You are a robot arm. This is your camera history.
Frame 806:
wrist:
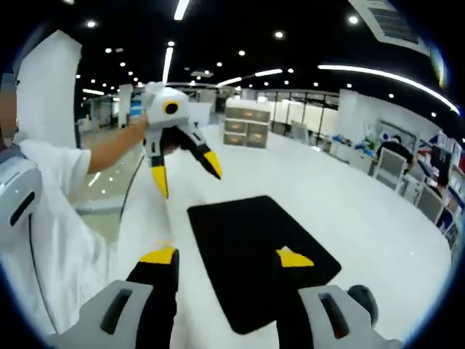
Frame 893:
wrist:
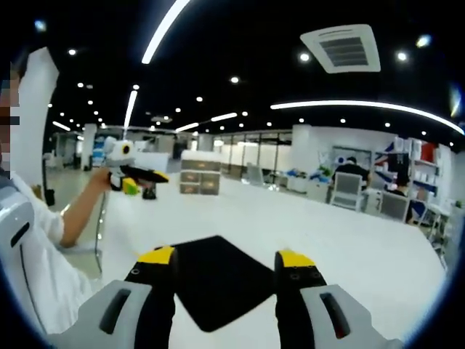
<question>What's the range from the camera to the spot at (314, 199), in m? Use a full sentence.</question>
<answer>Measured from the camera, the spot at (314, 199) is 2.415 metres away.</answer>
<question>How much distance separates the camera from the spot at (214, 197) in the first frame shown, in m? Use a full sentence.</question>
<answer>From the look of it, the spot at (214, 197) in the first frame shown is 0.351 metres from the camera.</answer>
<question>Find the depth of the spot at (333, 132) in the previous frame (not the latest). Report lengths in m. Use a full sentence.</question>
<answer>Relative to the camera, the spot at (333, 132) in the previous frame (not the latest) sits at a depth of 4.113 metres.</answer>
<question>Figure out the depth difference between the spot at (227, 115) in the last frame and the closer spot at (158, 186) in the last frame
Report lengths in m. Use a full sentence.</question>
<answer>The spot at (227, 115) in the last frame sits deeper in the scene than the spot at (158, 186) in the last frame, by 4.080 metres.</answer>
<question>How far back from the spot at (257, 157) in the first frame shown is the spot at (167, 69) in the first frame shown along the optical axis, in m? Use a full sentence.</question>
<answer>Compared with the spot at (257, 157) in the first frame shown, the spot at (167, 69) in the first frame shown is farther from the lens by 3.344 metres.</answer>
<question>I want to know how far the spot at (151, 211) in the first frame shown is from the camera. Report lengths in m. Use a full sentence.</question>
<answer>The spot at (151, 211) in the first frame shown appears at a camera distance of 0.281 metres.</answer>
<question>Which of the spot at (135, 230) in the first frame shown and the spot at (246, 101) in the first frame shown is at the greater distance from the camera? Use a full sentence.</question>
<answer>Between the spot at (135, 230) in the first frame shown and the spot at (246, 101) in the first frame shown, the object deeper in the scene is the spot at (246, 101) in the first frame shown.</answer>
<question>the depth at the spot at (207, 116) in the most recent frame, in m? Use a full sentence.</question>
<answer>The spot at (207, 116) in the most recent frame lies at roughly 5.291 metres from the camera.</answer>
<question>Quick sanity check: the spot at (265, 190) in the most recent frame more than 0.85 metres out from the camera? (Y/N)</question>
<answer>Y.</answer>
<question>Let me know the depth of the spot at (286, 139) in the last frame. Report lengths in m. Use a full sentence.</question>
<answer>The range from the camera to the spot at (286, 139) in the last frame is 5.123 metres.</answer>
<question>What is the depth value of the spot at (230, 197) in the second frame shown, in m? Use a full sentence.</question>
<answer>The spot at (230, 197) in the second frame shown sits 0.888 metres from the camera.</answer>
